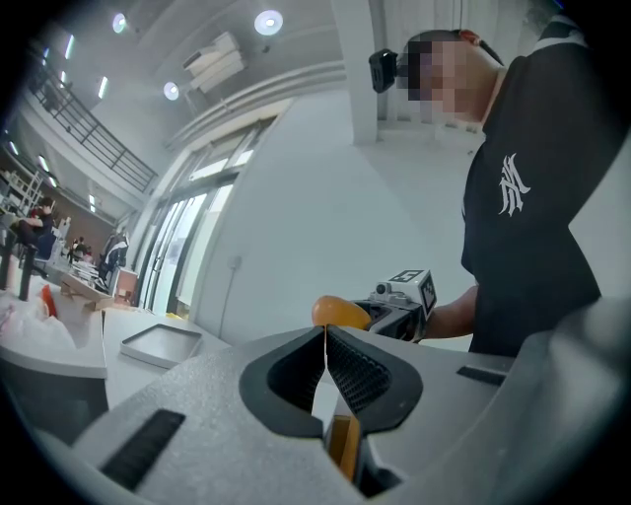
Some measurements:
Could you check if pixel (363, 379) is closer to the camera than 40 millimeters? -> No
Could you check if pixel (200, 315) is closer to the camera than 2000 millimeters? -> Yes
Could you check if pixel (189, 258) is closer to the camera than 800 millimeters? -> No
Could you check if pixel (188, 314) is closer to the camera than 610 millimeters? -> No
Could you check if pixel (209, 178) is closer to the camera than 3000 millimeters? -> Yes
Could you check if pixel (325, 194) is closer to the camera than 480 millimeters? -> No
